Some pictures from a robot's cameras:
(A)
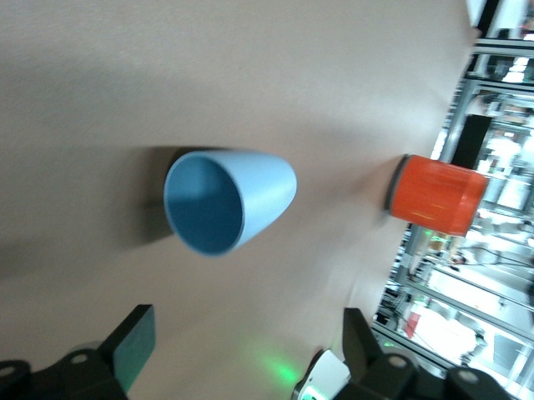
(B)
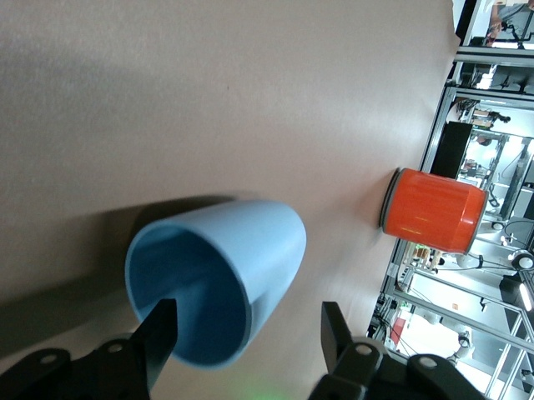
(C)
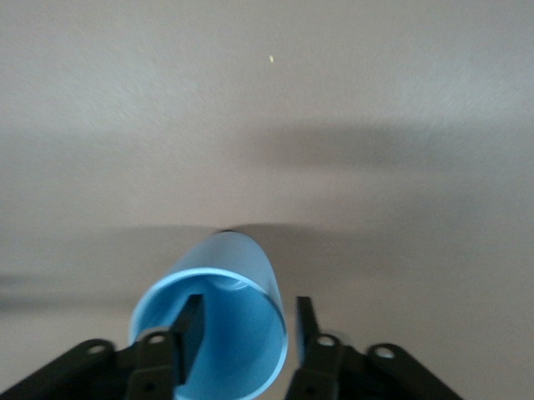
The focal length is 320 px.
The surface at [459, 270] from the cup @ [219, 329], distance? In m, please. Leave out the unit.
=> 0.198
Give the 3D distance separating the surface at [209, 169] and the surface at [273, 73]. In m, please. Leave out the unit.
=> 0.082
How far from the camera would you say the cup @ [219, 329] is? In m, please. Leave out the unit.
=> 0.216
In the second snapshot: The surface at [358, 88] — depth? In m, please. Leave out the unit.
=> 0.400
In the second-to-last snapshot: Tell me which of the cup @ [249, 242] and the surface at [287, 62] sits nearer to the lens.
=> cup @ [249, 242]
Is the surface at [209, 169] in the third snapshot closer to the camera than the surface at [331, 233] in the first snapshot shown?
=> Yes.
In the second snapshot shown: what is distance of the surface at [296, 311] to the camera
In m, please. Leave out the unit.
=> 0.441
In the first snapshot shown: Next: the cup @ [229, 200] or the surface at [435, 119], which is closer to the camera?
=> cup @ [229, 200]
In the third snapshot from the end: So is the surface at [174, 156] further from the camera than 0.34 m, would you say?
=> No.
